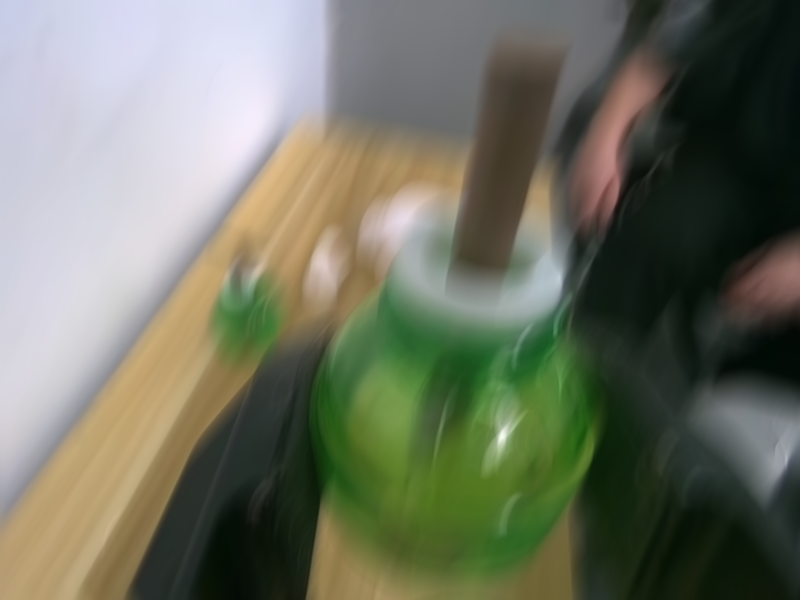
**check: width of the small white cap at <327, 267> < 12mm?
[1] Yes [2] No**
2

